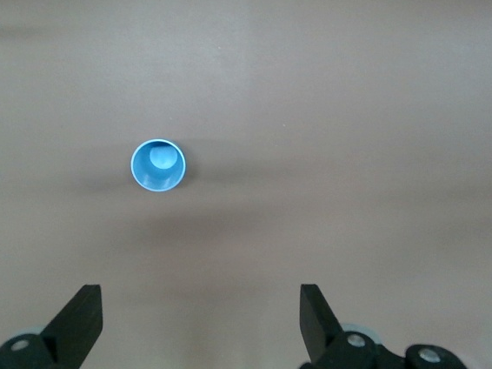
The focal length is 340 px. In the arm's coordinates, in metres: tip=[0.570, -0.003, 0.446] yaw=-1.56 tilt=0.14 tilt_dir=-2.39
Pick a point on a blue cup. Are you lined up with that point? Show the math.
Blue cup: pixel (157, 164)
Where the gripper would land: (193, 151)
Gap right in the image ≈ -0.064 m
Gap up in the image ≈ -0.019 m
Image right, in the arm's axes = (cos(yaw), sin(yaw)) = (cos(-1.56), sin(-1.56)) = (0.011, -1.000)
Image up, in the arm's axes = (-sin(yaw), cos(yaw)) = (1.000, 0.011)
Move = gap right × image right + gap up × image up = -0.064 × (0.011, -1.000) + (-0.019) × (1.000, 0.011) = (-0.020, 0.064) m
Target = tip + move = (0.570, -0.003) + (-0.020, 0.064) = (0.550, 0.061) m
Length of the move = √((-0.020)² + 0.064²) = 0.067 m
Lined up (within 0.02 m)? 0.067 ≥ 0.02, so no
